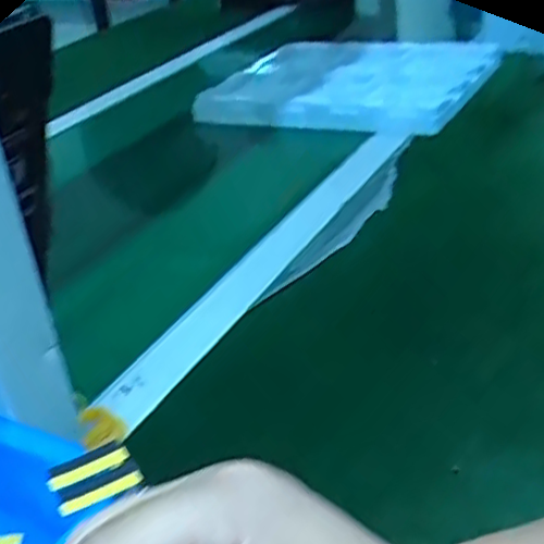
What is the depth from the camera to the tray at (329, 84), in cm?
92.2
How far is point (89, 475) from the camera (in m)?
0.33
